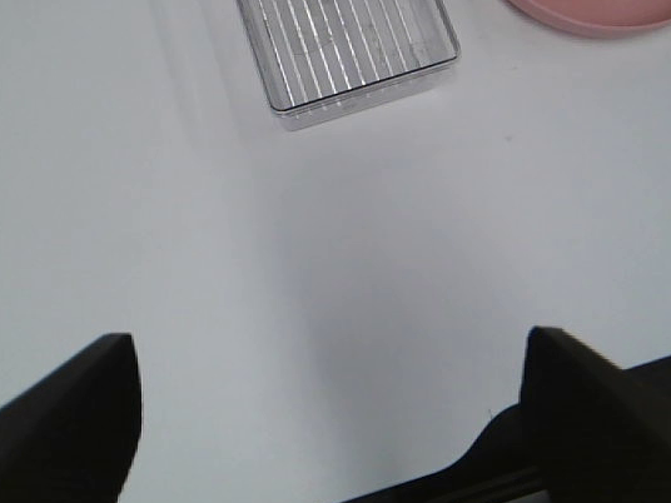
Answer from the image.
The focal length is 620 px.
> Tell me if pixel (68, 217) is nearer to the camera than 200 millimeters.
nope
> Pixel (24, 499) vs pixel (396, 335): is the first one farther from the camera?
nope
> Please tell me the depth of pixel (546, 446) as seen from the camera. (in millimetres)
113 millimeters
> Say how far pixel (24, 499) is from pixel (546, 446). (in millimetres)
83 millimeters
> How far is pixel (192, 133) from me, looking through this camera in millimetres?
445 millimeters
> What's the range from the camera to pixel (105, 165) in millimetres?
442 millimeters
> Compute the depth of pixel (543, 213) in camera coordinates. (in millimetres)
433 millimeters
